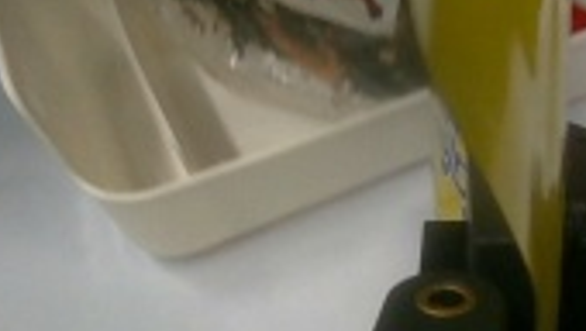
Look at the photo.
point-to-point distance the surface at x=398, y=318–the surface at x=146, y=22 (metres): 0.289
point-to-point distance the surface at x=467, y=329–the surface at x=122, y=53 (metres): 0.312
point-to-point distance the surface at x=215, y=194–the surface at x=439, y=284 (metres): 0.194
